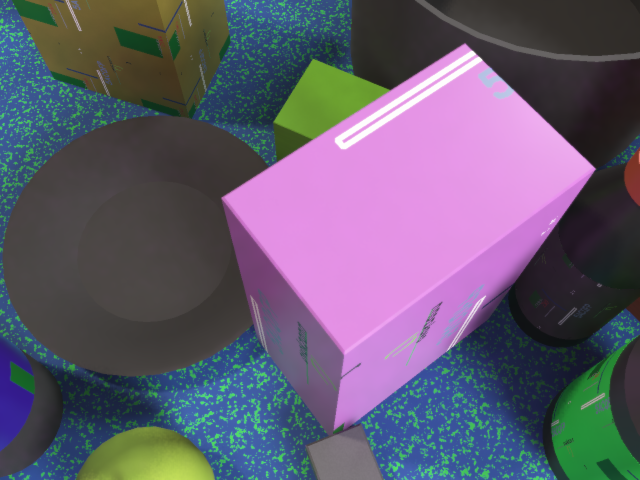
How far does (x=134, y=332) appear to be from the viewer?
0.36m

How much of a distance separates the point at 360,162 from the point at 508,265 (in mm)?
81

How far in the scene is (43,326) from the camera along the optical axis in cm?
35.2

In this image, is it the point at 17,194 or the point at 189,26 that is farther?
the point at 17,194

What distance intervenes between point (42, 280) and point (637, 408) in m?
0.28

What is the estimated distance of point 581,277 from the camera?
297mm

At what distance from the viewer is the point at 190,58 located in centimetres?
39.5

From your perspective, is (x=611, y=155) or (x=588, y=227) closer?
(x=588, y=227)

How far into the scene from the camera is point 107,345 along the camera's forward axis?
354mm

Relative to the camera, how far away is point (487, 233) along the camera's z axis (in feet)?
0.72

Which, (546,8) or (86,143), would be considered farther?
(546,8)

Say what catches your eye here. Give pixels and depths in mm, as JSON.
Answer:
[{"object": "box", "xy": [397, 232], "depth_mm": 221}]

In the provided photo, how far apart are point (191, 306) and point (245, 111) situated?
12.8cm

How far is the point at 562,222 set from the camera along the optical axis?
0.976 ft

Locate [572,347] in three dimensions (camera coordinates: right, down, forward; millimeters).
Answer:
(132, 56, 370)

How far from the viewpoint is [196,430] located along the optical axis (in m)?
0.35

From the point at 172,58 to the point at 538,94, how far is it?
0.19 m

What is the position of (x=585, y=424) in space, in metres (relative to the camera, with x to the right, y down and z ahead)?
(0.110, 0.077, 0.295)
